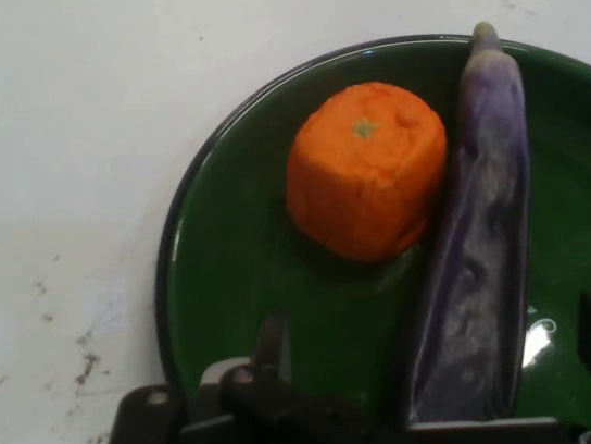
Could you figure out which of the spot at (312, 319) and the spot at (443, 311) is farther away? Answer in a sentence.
Of the spot at (312, 319) and the spot at (443, 311), the one farther from the camera is the spot at (312, 319).
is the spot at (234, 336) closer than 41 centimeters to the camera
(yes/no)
yes
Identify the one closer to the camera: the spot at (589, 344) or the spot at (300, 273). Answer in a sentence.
Of the spot at (589, 344) and the spot at (300, 273), the lower depth value goes to the spot at (589, 344).
